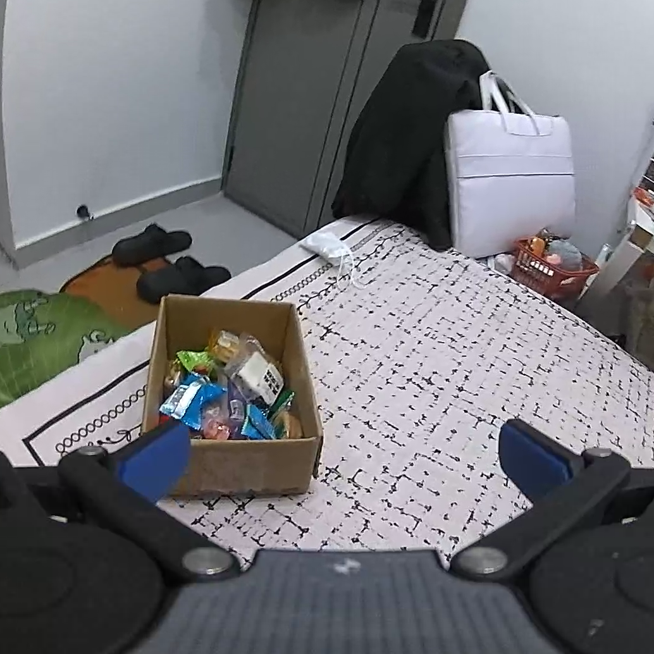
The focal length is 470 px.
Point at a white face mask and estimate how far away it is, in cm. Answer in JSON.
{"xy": [324, 244], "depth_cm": 76.9}
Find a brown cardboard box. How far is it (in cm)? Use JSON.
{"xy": [222, 467], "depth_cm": 38.2}
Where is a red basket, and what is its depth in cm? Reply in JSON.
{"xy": [560, 284], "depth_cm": 83.8}
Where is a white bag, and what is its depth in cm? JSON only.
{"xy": [510, 164], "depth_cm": 86.5}
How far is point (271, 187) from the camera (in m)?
1.729
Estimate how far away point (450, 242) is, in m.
0.876
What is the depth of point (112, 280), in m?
1.279
